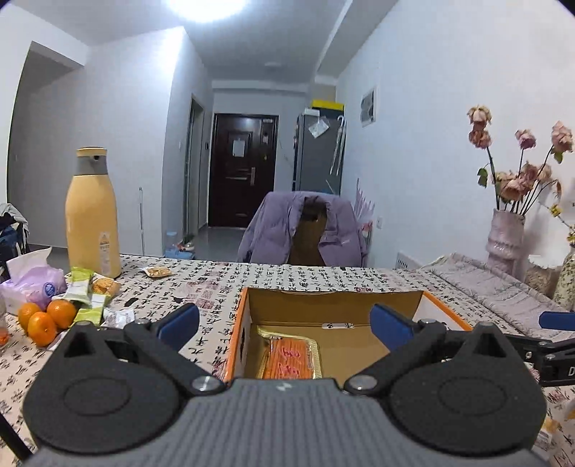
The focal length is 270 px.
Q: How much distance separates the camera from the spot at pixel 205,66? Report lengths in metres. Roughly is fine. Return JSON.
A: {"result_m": 3.4}
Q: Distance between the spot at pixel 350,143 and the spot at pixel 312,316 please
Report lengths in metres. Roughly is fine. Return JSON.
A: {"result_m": 2.7}
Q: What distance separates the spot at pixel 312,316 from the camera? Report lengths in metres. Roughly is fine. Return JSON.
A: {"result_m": 0.4}
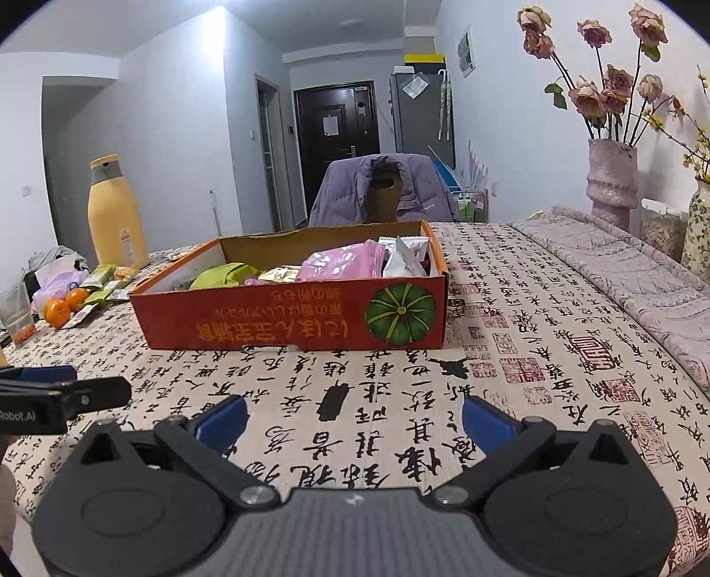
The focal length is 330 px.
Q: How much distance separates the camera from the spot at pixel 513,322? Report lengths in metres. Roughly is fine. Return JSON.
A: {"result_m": 0.3}
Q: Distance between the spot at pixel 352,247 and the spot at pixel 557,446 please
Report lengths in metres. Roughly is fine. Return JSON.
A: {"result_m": 0.3}
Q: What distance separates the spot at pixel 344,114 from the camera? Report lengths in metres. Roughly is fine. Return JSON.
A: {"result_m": 4.1}
